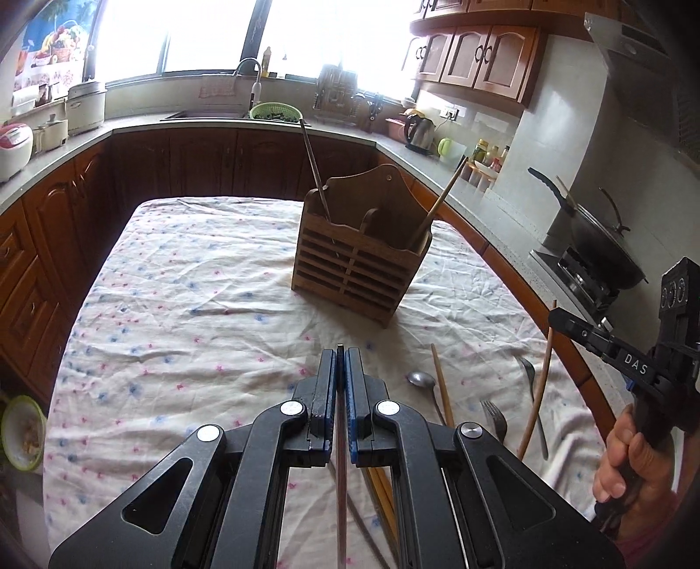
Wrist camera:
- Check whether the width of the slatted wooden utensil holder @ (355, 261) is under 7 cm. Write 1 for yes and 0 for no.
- 0
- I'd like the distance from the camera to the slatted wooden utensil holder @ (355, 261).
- 31.3 cm
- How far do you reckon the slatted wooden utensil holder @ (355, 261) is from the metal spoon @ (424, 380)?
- 16.0 cm
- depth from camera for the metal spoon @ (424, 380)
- 29.0 cm
